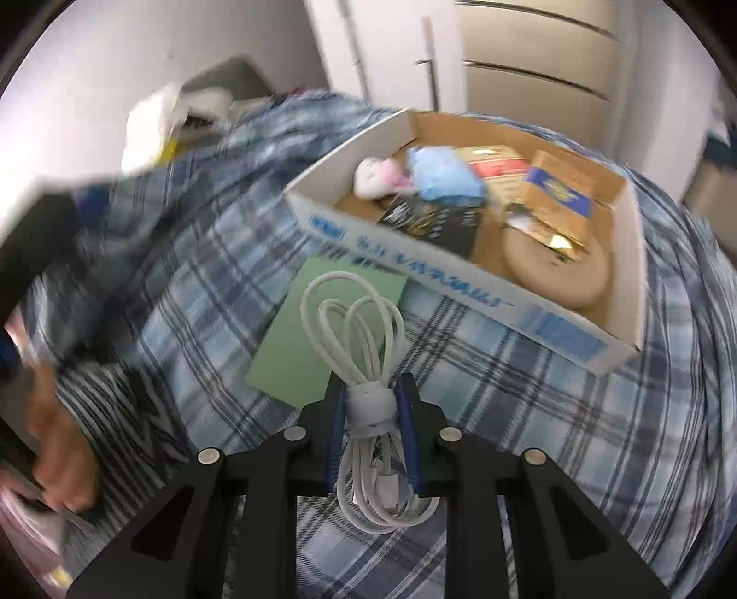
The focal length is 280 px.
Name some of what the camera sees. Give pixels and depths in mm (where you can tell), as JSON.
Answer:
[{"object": "box", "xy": [461, 272], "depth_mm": 137}, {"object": "coiled cable", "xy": [355, 323]}]

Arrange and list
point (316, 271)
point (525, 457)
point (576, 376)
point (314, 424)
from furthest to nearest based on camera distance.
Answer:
1. point (316, 271)
2. point (576, 376)
3. point (314, 424)
4. point (525, 457)

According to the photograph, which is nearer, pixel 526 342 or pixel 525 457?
pixel 525 457

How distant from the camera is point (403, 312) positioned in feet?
0.555

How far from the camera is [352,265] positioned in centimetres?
18.5

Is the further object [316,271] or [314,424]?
[316,271]

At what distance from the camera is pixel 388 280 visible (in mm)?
172

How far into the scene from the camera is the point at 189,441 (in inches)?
5.54

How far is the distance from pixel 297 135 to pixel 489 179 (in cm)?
24.7

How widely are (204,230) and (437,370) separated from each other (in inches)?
10.08

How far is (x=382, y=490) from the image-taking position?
11.3 centimetres

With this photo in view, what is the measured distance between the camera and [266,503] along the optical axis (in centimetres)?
5.0

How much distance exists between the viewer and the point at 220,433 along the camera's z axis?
144 millimetres

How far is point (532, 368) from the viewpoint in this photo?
0.446 feet

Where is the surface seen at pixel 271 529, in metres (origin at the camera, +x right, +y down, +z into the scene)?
(-0.020, 0.046, 0.043)

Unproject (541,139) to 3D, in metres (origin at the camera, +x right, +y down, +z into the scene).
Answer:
(0.160, -0.155, 0.191)

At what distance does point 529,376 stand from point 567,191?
0.426ft
